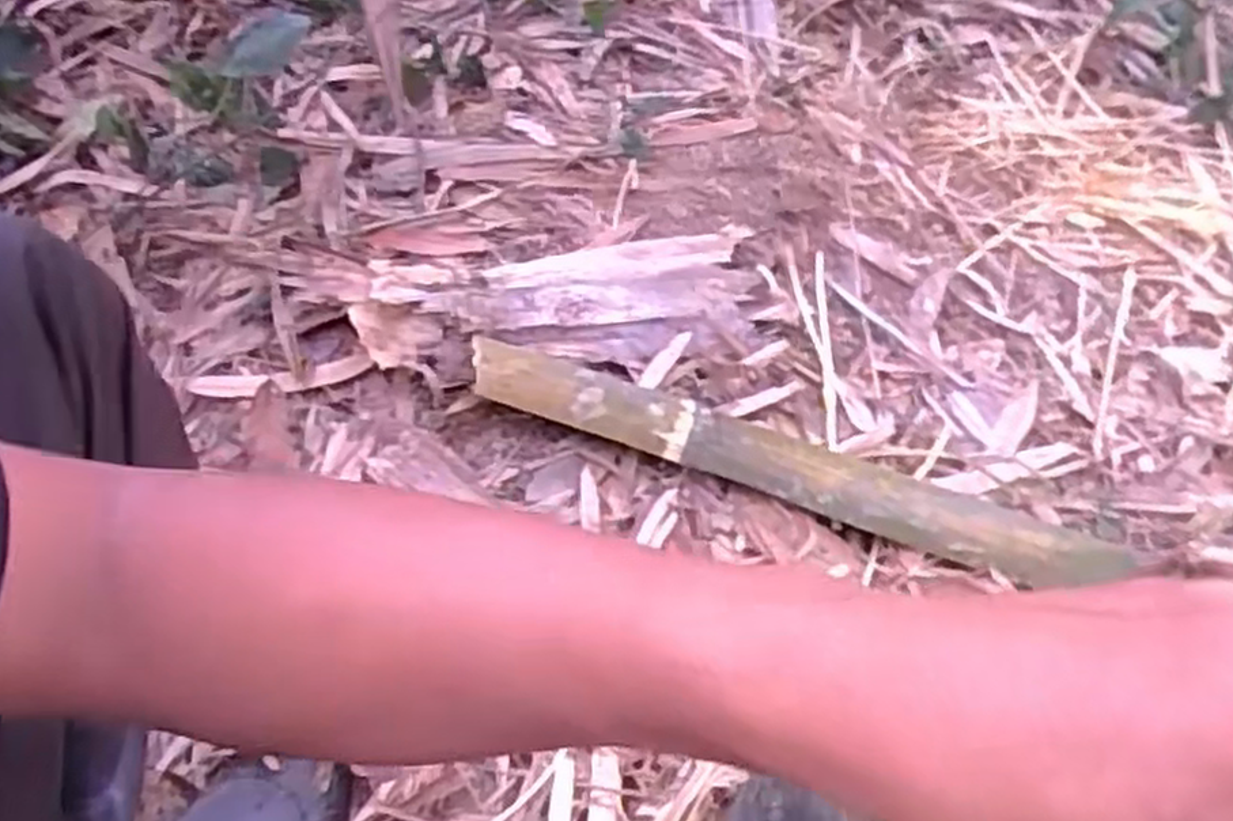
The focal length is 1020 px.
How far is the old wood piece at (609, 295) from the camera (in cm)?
109.5
